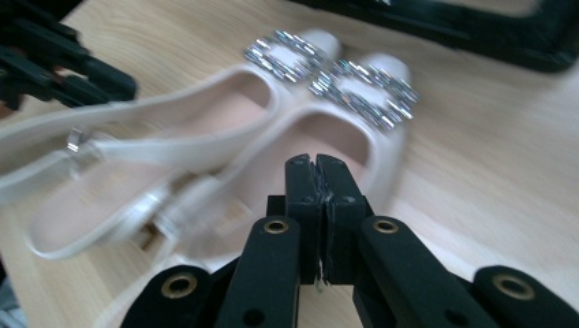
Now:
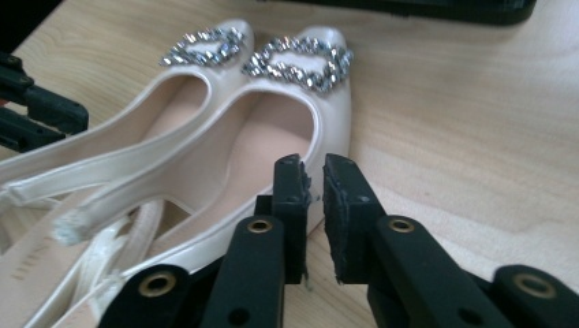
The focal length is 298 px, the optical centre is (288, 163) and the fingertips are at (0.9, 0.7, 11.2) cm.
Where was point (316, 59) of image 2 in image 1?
[383, 93]
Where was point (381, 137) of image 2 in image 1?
[422, 164]
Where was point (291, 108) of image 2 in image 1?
[350, 134]
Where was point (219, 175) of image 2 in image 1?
[271, 181]
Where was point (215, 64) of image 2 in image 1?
[284, 74]
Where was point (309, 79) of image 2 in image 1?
[373, 113]
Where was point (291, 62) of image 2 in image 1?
[358, 91]
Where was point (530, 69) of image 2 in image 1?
[572, 120]
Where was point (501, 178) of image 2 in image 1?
[527, 217]
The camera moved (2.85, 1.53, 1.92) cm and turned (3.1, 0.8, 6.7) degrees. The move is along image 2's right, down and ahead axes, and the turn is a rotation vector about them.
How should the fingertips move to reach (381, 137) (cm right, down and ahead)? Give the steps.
Match in image 1: (422, 164)
Lens distortion: small
With the camera's turn undone = (422, 164) rotated by (-3.1, -0.8, -6.7) degrees = (417, 165)
Parallax in x = 417 - 381 = 36 px
Pixels from centre = 417 - 288 = 129 px
Depth = (focal length · move right - pixels from centre · move ahead) / parallax = (298 · 2.85 - 129 · 1.92) / 36 = (849.3 - 247.68) / 36 = 601.62 / 36 = 16.7 cm
Right of the camera = (x - centre x) · depth / focal length = (381 - 288) · 16.7 / 298 = 5.2 cm
Down from the camera = (y - centre y) · depth / focal length = (137 - 163) · 16.7 / 298 = -1.5 cm
Offset = (right, down, depth) - fingertips = (5.2, -1.5, 16.7) - (0.9, 0.7, 11.2) = (4.3, -2.2, 5.5) cm
Between the fingers? no
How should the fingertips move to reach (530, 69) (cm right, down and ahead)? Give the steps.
Match in image 1: (572, 120)
Lens distortion: small
With the camera's turn undone = (572, 120) rotated by (-3.1, -0.8, -6.7) degrees = (556, 105)
Parallax in y = 105 - 69 = 36 px
Pixels from centre = 105 - 163 = -58 px
Depth = (focal length · move down - pixels from centre · move ahead) / parallax = (298 · 1.53 - (-58) · 1.92) / 36 = (455.94 - (-111.36)) / 36 = 567.3 / 36 = 15.8 cm
Right of the camera ≈ 13.0 cm
Down from the camera ≈ -5.1 cm
Offset = (right, down, depth) - fingertips = (13.0, -5.1, 15.8) - (0.9, 0.7, 11.2) = (12.1, -5.8, 4.6) cm
Between the fingers? no
